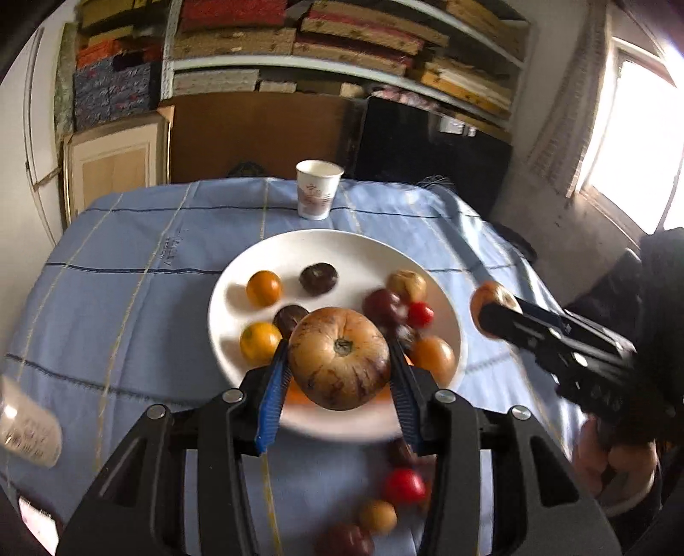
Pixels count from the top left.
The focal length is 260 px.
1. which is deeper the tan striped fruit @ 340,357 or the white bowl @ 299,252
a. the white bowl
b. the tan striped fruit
a
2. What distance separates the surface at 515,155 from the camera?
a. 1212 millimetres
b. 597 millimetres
a
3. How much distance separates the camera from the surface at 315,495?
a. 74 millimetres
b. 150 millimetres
b
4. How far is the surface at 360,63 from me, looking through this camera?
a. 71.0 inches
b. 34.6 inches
b
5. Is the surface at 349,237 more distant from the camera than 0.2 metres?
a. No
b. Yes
b
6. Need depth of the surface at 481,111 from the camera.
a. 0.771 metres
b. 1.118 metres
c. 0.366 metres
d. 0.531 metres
b
